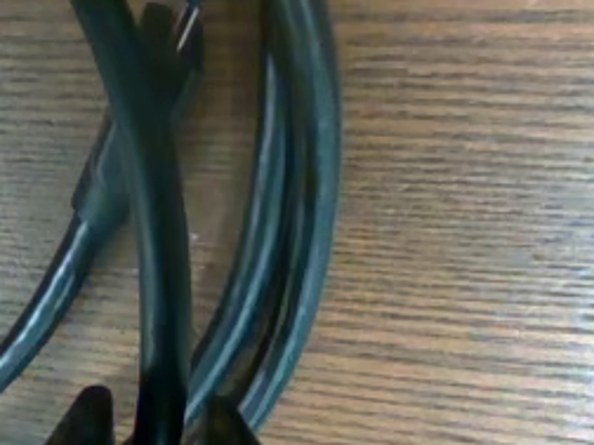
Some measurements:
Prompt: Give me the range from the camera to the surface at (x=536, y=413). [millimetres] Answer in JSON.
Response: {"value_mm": 114}

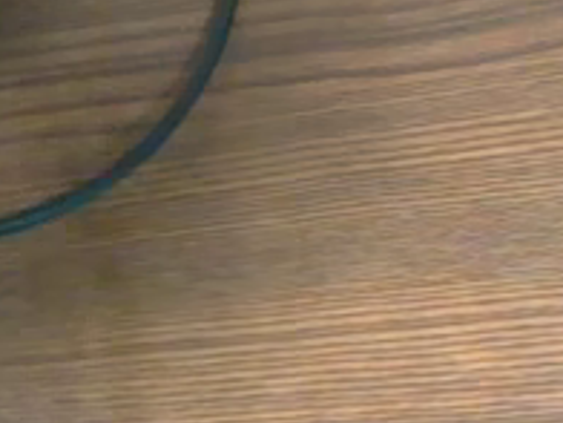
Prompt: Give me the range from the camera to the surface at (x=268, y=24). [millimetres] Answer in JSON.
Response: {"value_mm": 285}

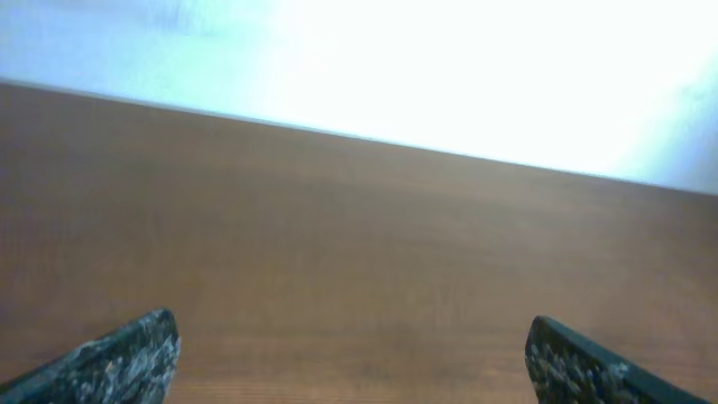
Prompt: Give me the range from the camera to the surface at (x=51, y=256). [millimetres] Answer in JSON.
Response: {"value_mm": 292}

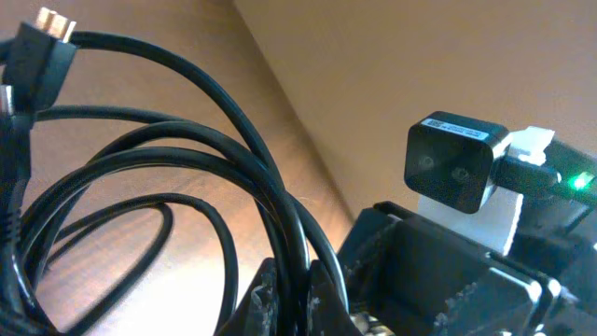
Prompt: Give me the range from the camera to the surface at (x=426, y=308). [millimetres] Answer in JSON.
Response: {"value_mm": 167}

